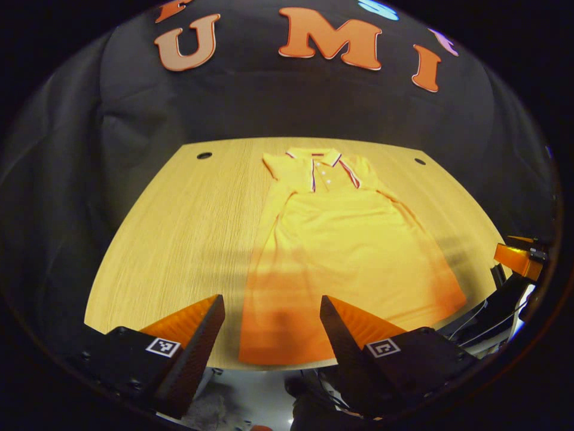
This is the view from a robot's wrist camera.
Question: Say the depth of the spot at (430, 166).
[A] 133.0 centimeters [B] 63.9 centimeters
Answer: B

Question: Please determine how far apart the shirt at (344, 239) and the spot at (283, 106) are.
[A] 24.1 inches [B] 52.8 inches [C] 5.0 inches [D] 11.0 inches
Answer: A

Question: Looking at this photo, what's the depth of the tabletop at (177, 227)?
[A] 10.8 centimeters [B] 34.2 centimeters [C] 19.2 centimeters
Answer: B

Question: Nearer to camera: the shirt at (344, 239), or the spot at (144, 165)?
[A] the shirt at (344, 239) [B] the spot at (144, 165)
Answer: A

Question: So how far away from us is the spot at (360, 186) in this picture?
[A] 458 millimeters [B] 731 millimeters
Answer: A

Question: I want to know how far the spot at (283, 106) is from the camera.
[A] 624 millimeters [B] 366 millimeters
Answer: A

